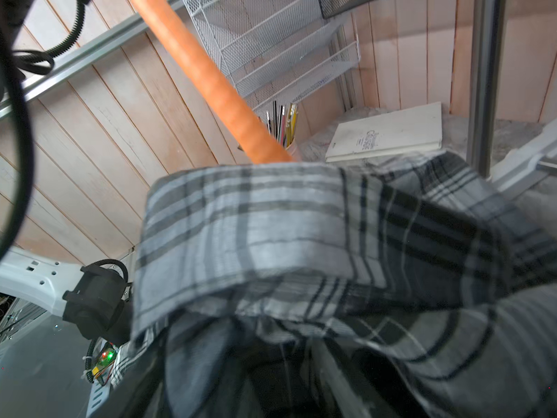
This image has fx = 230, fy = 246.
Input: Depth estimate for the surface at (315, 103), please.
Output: 71.8 centimetres
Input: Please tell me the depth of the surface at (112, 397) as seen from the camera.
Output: 5.2 centimetres
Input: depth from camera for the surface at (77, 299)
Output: 29.2 centimetres
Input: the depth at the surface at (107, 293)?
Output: 31.5 centimetres
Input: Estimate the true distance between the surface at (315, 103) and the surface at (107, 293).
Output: 67.9 centimetres
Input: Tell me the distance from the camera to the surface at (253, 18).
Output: 54.6 centimetres
